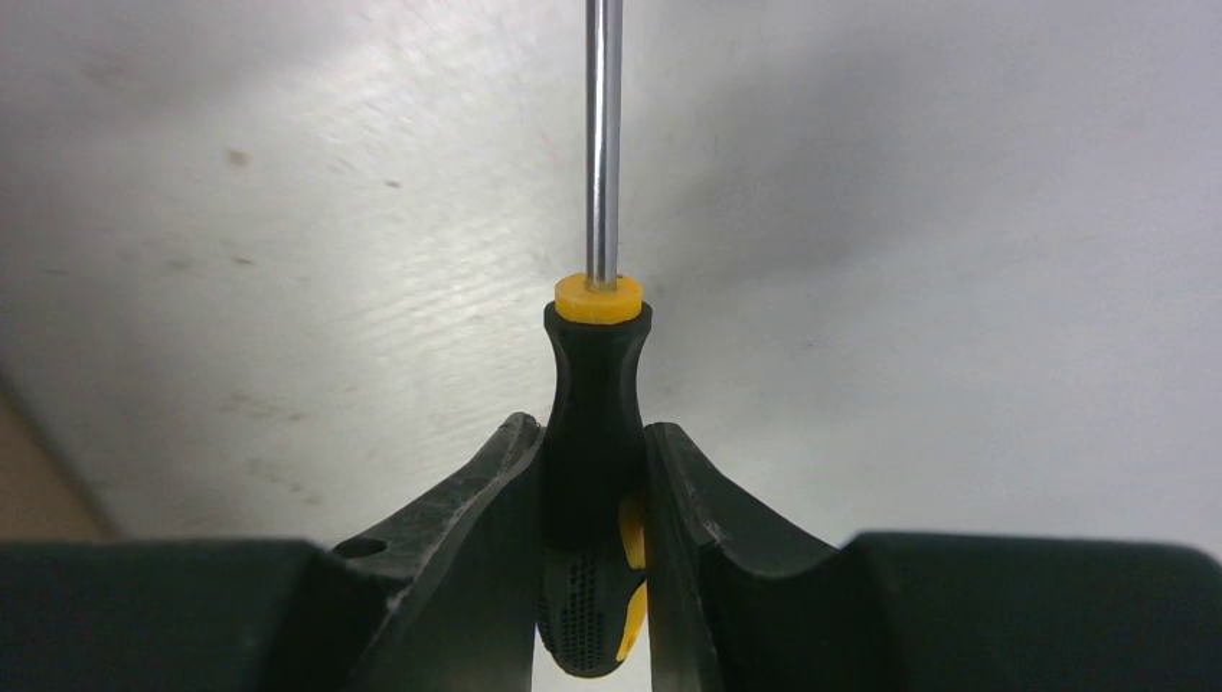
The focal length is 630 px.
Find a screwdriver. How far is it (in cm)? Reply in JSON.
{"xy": [595, 317], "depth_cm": 11.9}
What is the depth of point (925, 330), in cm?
18.8
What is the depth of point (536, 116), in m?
0.158
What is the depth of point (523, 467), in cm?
10.2
